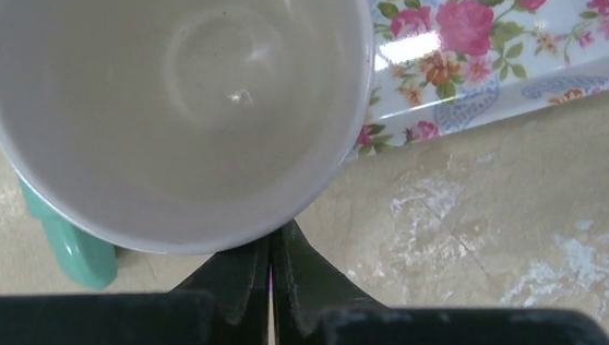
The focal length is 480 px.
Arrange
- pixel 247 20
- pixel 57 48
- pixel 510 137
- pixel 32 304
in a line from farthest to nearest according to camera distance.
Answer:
pixel 510 137
pixel 247 20
pixel 57 48
pixel 32 304

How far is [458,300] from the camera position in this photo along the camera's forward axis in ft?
0.73

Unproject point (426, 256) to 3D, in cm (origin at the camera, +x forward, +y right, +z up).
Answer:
(21.6, 5.4, -3.7)

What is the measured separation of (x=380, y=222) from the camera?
21.2 centimetres

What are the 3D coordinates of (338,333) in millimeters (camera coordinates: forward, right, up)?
(33, 2, -11)

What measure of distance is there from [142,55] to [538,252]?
18.9cm

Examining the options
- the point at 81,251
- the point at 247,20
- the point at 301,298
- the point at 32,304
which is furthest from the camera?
the point at 81,251

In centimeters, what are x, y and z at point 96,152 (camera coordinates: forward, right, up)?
(10.6, -4.8, 0.5)

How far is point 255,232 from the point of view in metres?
0.10

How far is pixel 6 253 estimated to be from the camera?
0.20 m

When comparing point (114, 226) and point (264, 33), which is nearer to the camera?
point (114, 226)

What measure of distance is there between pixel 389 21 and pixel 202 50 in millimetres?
90

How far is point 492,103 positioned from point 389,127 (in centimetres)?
4.3

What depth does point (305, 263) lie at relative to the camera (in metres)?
0.10

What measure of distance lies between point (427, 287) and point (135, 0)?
0.17 meters

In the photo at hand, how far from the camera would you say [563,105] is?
0.683 feet

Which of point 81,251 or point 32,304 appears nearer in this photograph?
point 32,304

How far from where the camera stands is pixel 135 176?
110 mm

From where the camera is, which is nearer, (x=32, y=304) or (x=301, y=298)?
(x=32, y=304)

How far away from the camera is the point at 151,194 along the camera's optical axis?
108 mm

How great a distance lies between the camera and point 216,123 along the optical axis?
0.446ft
